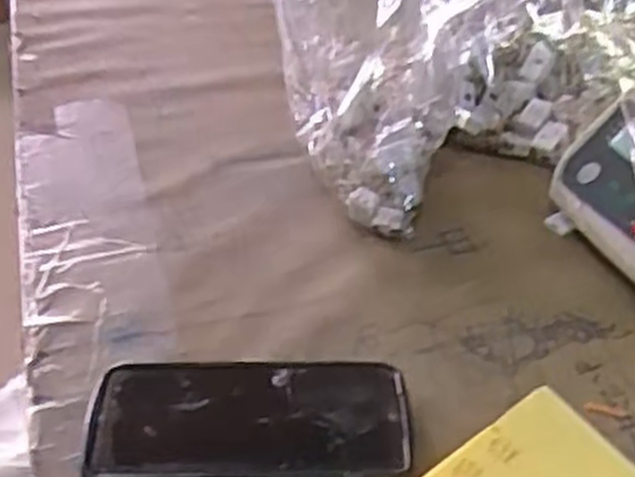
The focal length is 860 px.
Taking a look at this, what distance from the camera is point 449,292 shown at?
1.826ft

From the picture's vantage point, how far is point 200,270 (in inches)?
22.16

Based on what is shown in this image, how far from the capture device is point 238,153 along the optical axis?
67.2 cm

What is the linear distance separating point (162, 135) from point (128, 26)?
0.19 metres

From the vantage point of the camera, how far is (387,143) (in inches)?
23.16

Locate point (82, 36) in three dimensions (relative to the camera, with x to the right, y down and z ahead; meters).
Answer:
(-0.212, -0.182, 0.807)

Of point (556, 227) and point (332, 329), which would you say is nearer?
point (332, 329)

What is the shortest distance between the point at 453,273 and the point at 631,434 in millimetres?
159

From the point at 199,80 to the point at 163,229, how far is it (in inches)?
8.19

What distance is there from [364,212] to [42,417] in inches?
9.50

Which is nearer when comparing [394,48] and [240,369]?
[240,369]

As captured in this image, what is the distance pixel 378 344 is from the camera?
1.696ft

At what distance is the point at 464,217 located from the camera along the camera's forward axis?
61.8 centimetres

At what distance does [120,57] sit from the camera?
785mm

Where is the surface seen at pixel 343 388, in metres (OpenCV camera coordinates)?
(0.014, 0.083, 0.475)

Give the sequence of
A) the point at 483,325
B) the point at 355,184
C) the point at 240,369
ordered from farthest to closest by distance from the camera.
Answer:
the point at 355,184 > the point at 483,325 > the point at 240,369

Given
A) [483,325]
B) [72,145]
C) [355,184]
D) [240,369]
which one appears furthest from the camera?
[72,145]

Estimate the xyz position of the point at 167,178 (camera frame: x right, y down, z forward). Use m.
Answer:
(-0.110, -0.044, 0.647)

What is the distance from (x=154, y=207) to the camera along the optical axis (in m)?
0.62

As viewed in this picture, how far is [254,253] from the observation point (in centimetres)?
58.1

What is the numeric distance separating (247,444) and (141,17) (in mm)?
517

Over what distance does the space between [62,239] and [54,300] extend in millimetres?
62

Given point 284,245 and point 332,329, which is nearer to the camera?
point 332,329
